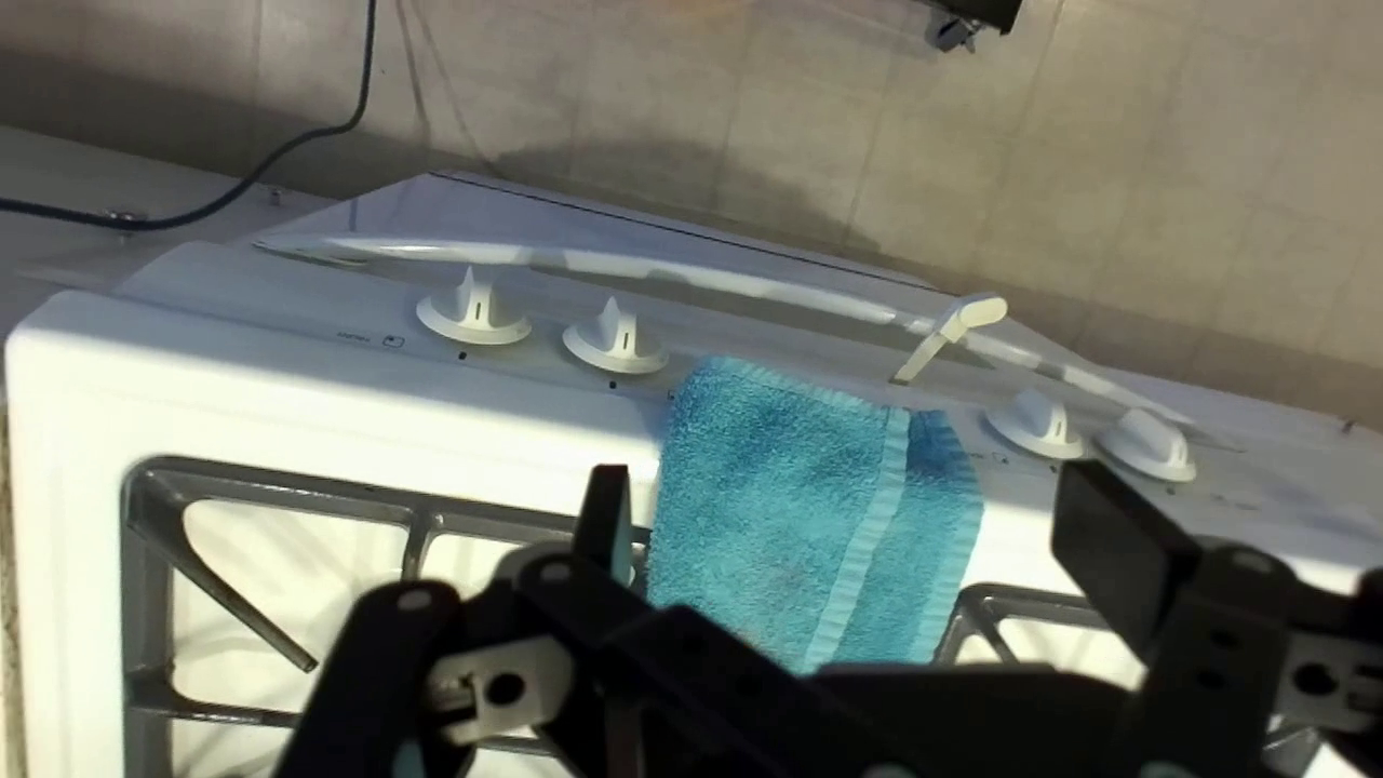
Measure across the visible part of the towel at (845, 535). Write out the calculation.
Real size ≈ 16.2 cm
Opposite edges: (658, 488), (965, 566)
Size in pixels = sqrt((965 - 658)^2 + (566 - 488)^2) = 317 px
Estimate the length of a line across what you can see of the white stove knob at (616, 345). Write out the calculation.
Real size ≈ 3.2 cm
Opposite edges: (593, 365), (640, 326)
Size in pixels = sqrt((640 - 593)^2 + (365 - 326)^2) = 61 px
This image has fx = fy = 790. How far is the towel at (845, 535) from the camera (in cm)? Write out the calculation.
Distance from the camera = focal length * real size / size in pixels = 790 * 16.2 / 317 = 40.4 cm
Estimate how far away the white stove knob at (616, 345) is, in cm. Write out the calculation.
Distance from the camera = focal length * real size / size in pixels = 790 * 3.2 / 61 = 41.4 cm
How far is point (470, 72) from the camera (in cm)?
119.6
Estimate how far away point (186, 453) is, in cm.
35.7
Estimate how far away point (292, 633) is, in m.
0.42
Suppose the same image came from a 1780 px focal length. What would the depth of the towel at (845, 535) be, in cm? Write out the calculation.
Distance from the camera = focal length * real size / size in pixels = 1780 * 16.2 / 317 = 91.0 cm
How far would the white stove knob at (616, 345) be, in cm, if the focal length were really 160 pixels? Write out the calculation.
Distance from the camera = focal length * real size / size in pixels = 160 * 3.2 / 61 = 8.4 cm
